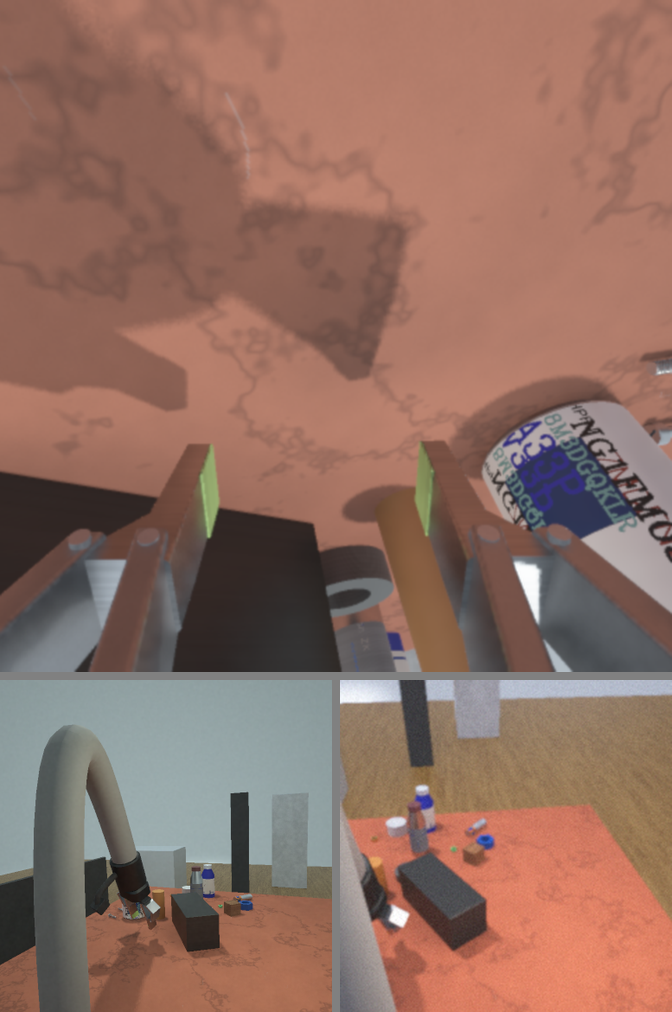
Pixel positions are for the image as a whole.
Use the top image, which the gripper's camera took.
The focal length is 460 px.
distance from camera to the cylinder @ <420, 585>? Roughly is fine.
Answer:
About 8 inches.
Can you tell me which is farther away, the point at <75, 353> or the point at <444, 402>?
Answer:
The point at <444, 402>.
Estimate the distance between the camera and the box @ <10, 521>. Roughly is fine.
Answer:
About 6 inches.
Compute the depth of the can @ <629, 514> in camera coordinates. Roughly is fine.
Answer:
About 7 inches.
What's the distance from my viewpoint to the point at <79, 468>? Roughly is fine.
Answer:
About 7 inches.
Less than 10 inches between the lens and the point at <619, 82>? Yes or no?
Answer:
Yes.
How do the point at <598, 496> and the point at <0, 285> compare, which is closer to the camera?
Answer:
The point at <0, 285>.
